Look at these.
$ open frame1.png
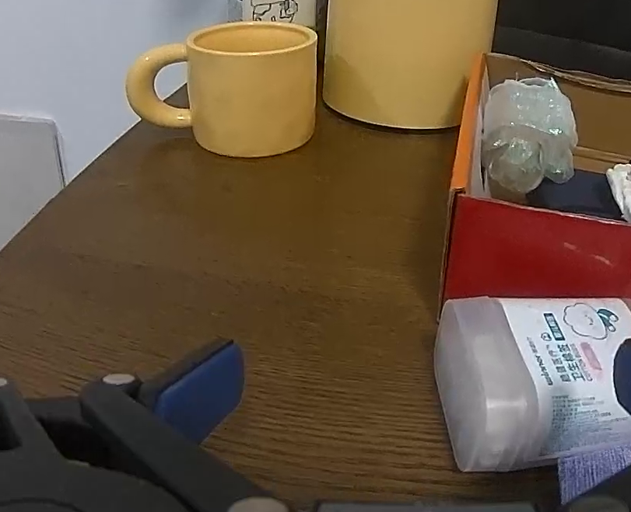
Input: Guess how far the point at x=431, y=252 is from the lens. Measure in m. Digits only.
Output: 0.316
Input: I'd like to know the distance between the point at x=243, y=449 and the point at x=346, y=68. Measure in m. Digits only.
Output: 0.322
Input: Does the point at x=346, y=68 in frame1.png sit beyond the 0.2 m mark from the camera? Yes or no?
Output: yes
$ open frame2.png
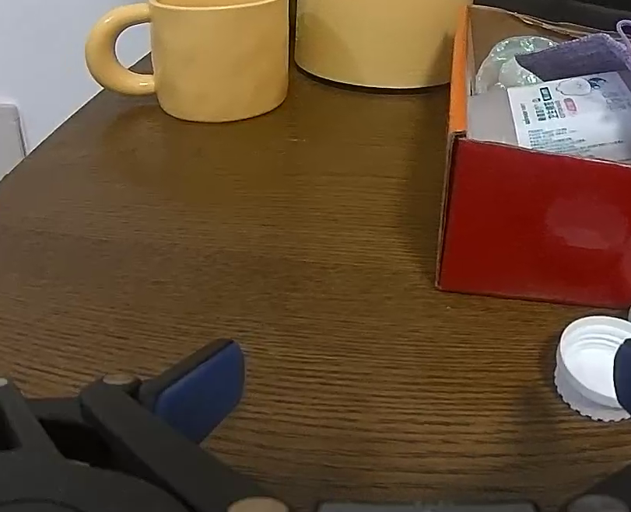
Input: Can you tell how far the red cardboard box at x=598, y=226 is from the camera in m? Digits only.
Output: 0.198
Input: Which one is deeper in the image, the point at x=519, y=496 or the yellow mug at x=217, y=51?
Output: yellow mug at x=217, y=51
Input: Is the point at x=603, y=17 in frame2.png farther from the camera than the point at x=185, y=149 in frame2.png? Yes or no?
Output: yes
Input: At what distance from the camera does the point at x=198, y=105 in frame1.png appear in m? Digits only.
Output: 0.396
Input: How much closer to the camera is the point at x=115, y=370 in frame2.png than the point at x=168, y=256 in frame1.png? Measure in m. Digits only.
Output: 0.108
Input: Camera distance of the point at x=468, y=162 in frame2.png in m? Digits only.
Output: 0.197
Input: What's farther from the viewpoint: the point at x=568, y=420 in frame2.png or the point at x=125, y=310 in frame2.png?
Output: point at x=125, y=310 in frame2.png
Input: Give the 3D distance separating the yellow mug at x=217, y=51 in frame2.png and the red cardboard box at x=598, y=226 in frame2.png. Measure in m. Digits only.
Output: 0.248
